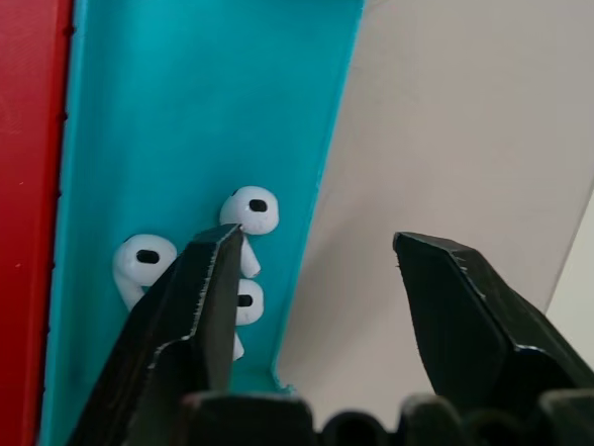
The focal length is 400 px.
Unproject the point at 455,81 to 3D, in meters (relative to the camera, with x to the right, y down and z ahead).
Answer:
(0.058, -0.052, 0.146)

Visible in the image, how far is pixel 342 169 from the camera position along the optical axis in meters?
0.14

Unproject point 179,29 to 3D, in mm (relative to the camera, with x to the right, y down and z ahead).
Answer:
(-33, -54, 111)

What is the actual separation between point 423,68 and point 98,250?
12.1 centimetres

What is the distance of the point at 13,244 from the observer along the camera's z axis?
9.6 cm

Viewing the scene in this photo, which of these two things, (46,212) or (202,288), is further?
(46,212)

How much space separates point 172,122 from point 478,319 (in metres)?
0.10

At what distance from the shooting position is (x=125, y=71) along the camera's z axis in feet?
0.35

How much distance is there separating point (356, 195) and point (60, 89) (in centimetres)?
9.4

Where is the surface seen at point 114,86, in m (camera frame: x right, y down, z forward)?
(-0.049, -0.037, 0.106)

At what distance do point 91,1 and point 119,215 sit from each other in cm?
5.6

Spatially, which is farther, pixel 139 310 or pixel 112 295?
pixel 112 295

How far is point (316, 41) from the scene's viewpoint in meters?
0.13

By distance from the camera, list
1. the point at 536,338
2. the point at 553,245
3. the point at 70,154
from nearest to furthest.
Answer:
the point at 536,338
the point at 70,154
the point at 553,245

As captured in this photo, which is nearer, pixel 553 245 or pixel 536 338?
pixel 536 338

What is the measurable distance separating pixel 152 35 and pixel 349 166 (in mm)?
72

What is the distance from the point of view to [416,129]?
144 millimetres

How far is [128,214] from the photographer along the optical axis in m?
0.12

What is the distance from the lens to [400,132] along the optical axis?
0.464 ft

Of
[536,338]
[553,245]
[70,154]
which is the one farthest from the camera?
[553,245]

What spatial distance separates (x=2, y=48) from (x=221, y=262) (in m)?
0.07

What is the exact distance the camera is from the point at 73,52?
9.2 centimetres

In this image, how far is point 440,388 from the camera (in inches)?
3.13
